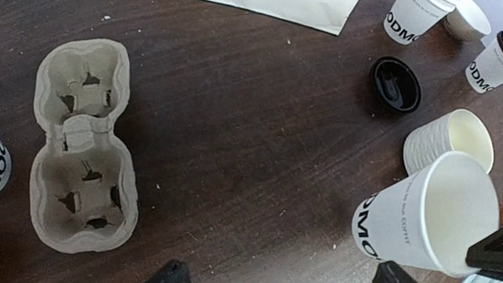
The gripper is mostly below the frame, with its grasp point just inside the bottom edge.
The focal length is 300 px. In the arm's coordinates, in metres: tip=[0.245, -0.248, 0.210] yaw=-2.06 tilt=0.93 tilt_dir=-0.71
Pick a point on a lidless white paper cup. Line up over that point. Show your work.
Lidless white paper cup: pixel (474, 143)
Spot straight below the gripper: (224, 269)
Gap right in the image ≈ 0.305 m
Gap up in the image ≈ 0.141 m
Image right, in the arm's axes = (cos(yaw), sin(yaw)) = (cos(-2.06), sin(-2.06)) = (-0.470, -0.883)
Image up, in the arm's axes = (-sin(yaw), cos(yaw)) = (0.883, -0.470)
Move = gap right × image right + gap up × image up = 0.305 × (-0.470, -0.883) + 0.141 × (0.883, -0.470) = (-0.019, -0.336) m
Target = tip + move = (0.245, -0.248) + (-0.019, -0.336) = (0.226, -0.584) m
Distance to move = √((-0.019)² + (-0.336)²) = 0.337 m
Already lined up (within 0.02 m)? 0.337 ≥ 0.02, so no
